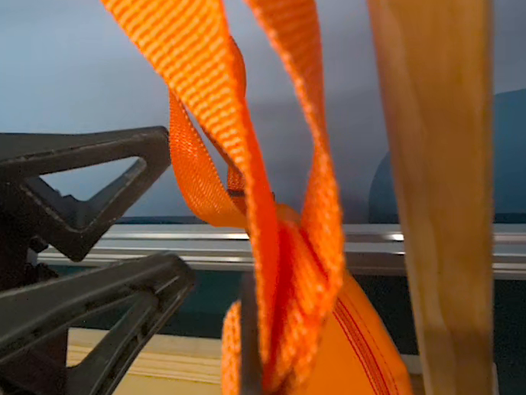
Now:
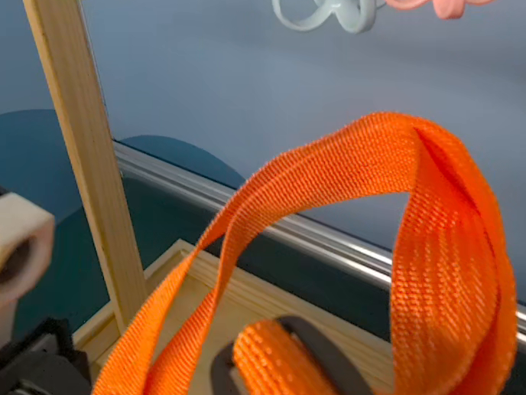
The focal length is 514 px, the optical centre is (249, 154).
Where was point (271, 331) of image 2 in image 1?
moved
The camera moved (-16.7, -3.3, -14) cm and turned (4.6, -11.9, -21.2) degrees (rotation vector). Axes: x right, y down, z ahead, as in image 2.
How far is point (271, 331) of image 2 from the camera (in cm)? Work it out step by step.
In image 1: it moved, so can't triangulate
Depth ≈ 9.8 cm
